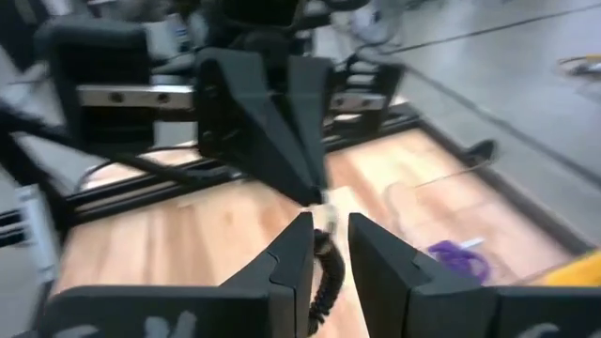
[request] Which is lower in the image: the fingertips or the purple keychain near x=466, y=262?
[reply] the purple keychain near x=466, y=262
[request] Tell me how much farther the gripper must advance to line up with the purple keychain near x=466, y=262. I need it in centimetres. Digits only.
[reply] 24.8
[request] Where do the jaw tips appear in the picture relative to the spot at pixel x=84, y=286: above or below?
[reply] above
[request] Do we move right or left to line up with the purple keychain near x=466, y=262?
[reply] right
